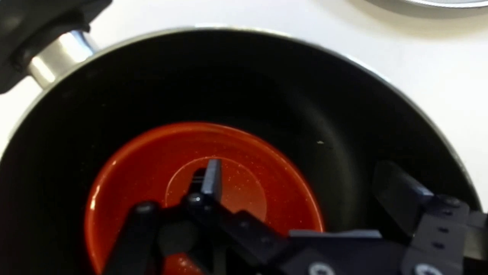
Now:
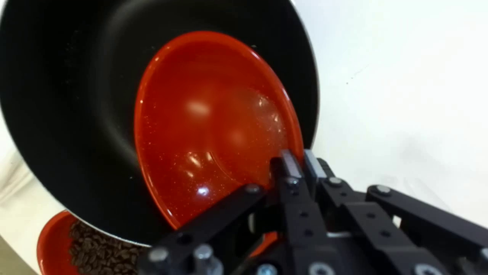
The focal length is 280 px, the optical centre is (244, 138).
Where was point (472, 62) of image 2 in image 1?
out of view
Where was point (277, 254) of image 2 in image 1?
on the gripper
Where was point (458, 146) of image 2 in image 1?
out of view
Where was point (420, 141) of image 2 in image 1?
out of view
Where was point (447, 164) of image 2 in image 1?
out of view
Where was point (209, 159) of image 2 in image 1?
out of view
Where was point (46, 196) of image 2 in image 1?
out of view
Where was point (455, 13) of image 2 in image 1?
out of view
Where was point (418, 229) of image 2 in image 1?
on the gripper
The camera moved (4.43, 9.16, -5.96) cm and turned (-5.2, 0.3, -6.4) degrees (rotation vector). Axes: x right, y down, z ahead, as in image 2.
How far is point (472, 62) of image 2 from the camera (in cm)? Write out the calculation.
Match in image 1: out of view, so can't triangulate
Depth by eye ≈ 26.8 cm
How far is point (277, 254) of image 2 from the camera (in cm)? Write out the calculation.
Match in image 1: it moves with the camera, so can't triangulate
Depth by eye ≈ 8.9 cm
